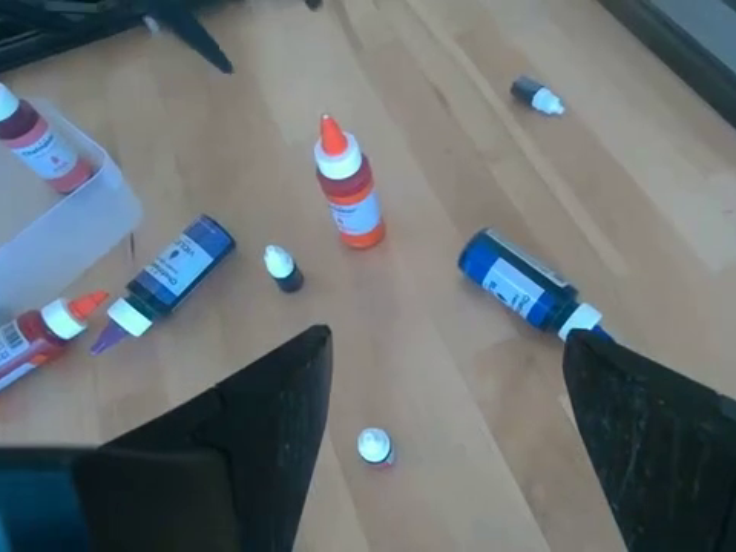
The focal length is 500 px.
Question: To help a person at the camera spot the blue-purple bottle near 183,266, should I tell them it's left or right of the blue bottle near 500,267?
Answer: left

Question: After the wrist spins the camera half a turn around its viewing axis, where would the blue-purple bottle near 183,266 be relative to the blue bottle near 500,267: right or left?
Answer: right

